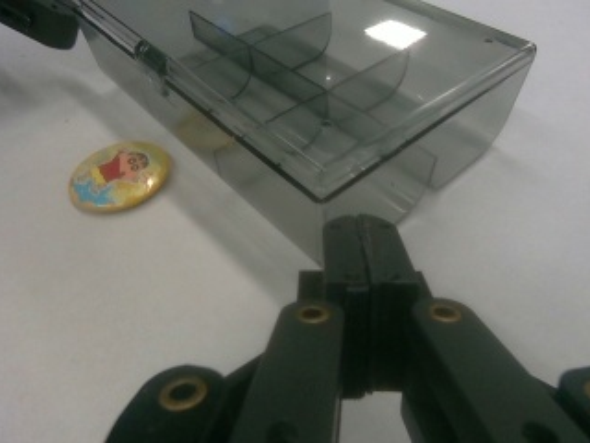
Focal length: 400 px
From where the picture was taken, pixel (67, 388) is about 13.0 centimetres away.
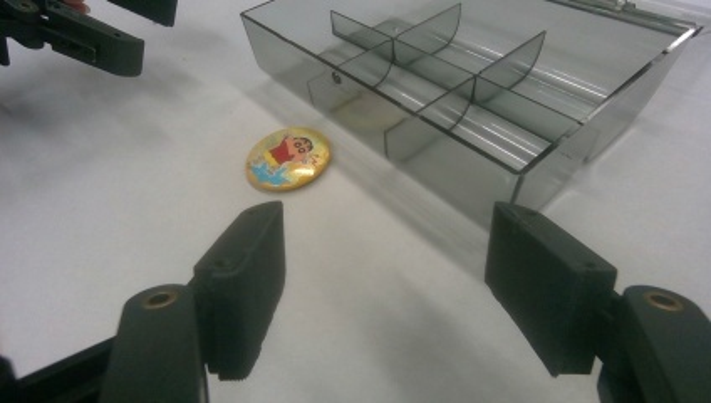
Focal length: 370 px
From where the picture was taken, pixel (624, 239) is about 14.3 centimetres away.
